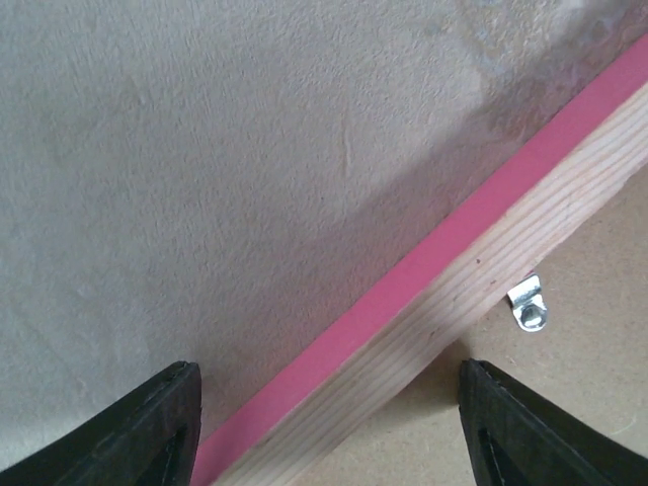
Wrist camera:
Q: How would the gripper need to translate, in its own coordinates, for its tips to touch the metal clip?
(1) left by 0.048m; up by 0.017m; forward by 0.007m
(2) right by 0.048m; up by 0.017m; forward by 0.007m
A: (2)
